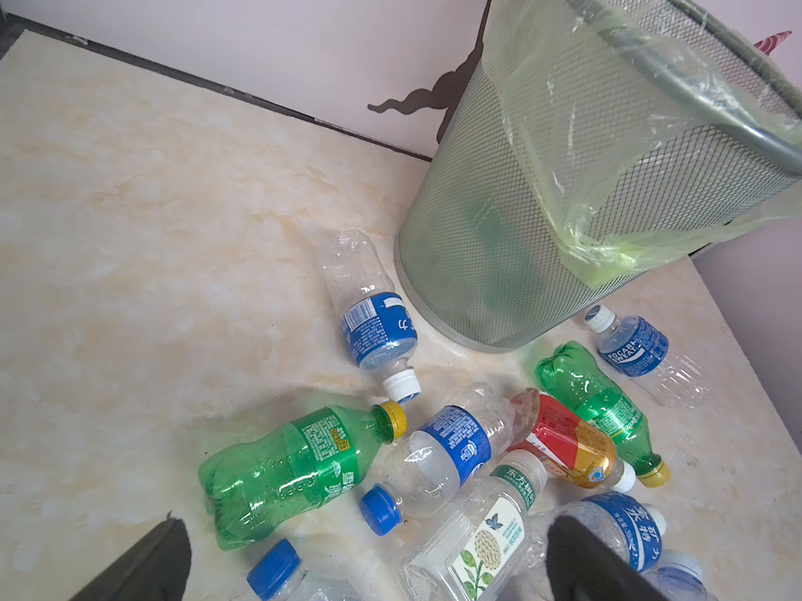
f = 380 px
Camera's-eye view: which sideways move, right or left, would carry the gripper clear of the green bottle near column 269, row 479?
Right.
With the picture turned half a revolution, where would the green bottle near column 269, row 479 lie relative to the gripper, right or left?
Right.
